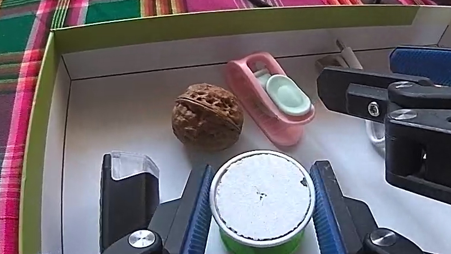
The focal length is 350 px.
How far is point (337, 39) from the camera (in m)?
0.193
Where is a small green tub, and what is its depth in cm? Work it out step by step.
Location: (261, 212)
Edge pixels: (216, 223), (314, 188)
Size in pixels = sqrt((314 - 216)^2 + (223 - 188)^2) = 104 px
Physical size: about 3.3 cm
Depth = focal length * physical size / size in pixels = 350 * 3.3 / 104 = 11.1 cm
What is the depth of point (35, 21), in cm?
19.2
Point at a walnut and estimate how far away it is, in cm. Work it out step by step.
Location: (208, 116)
Edge pixels: (173, 108), (242, 127)
Size in pixels = sqrt((242 - 173)^2 + (127 - 108)^2) = 72 px
Physical size: about 2.9 cm
Depth = focal length * physical size / size in pixels = 350 * 2.9 / 72 = 14.1 cm
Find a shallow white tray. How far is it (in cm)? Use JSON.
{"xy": [57, 129], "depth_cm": 13.4}
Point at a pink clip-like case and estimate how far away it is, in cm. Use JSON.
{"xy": [272, 98], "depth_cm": 14.8}
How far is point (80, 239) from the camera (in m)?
0.114
